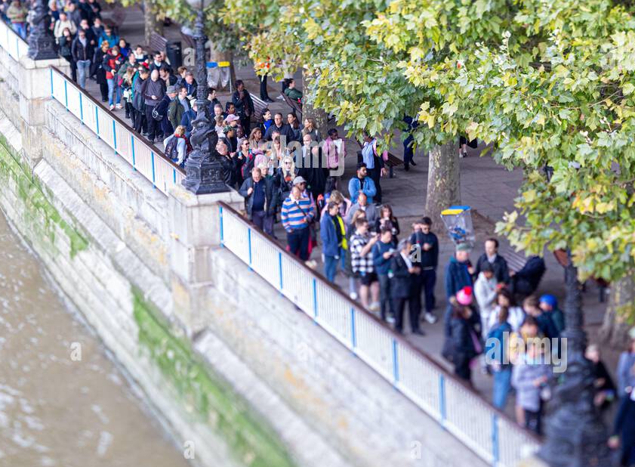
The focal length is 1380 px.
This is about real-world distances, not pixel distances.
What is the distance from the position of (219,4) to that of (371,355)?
13.3 meters

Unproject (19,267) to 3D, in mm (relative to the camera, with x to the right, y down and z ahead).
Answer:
(-5073, 572, 23431)

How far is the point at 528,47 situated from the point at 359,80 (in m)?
2.46

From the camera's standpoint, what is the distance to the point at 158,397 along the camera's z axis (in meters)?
18.0

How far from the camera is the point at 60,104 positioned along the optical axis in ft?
80.9

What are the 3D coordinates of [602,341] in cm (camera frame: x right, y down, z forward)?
(344, 130, 1671)

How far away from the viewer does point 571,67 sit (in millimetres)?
15417

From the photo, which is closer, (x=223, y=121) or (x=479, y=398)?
(x=479, y=398)

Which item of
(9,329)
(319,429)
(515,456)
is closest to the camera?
(515,456)

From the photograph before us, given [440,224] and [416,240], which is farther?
[440,224]

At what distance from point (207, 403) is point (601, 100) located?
584 cm

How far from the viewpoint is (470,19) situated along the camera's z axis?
1664cm

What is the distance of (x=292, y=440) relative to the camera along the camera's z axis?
14776mm

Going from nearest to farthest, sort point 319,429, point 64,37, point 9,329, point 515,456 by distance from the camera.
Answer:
point 515,456 → point 319,429 → point 9,329 → point 64,37

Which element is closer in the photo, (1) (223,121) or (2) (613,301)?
(2) (613,301)

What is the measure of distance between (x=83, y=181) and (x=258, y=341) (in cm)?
755

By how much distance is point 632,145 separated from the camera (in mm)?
15068

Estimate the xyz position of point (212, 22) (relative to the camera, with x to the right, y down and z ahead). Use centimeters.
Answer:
(-204, -410, 2666)

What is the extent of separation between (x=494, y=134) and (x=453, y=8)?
1.88m

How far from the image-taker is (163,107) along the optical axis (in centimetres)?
2404

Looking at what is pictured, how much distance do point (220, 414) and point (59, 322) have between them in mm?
5913

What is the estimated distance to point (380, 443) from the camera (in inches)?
534

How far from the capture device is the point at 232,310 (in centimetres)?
1687
